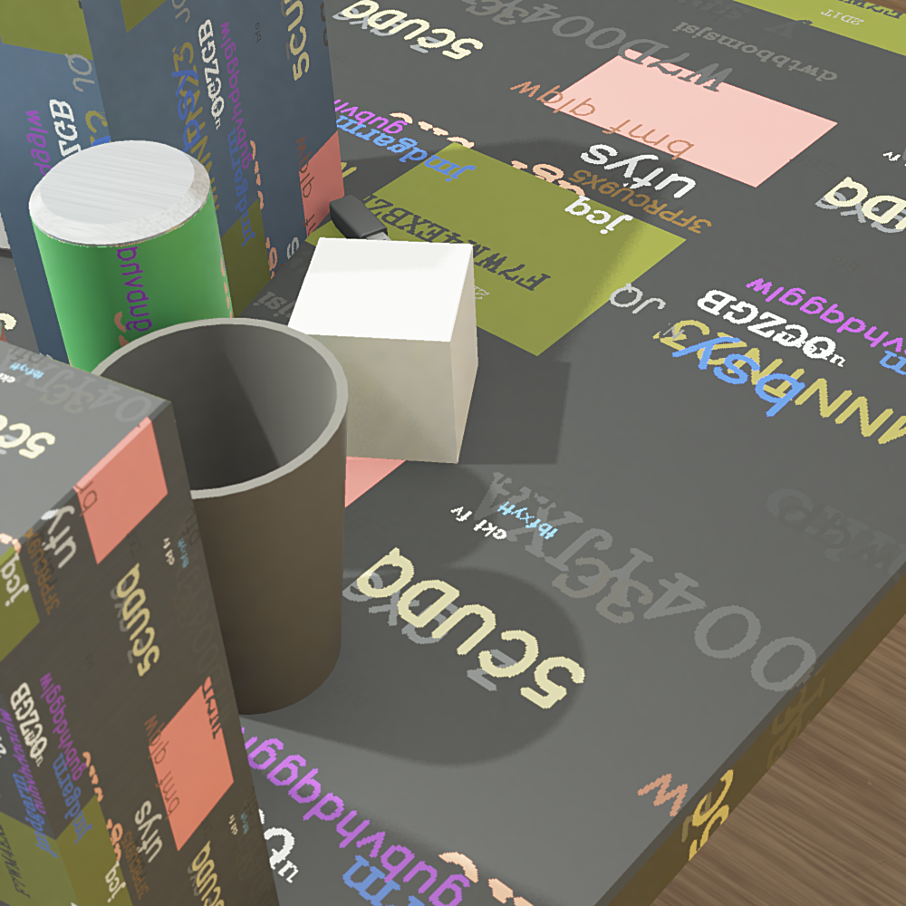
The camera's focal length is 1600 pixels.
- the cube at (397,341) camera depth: 53.4 cm
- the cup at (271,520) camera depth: 42.5 cm
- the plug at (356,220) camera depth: 66.7 cm
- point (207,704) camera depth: 36.3 cm
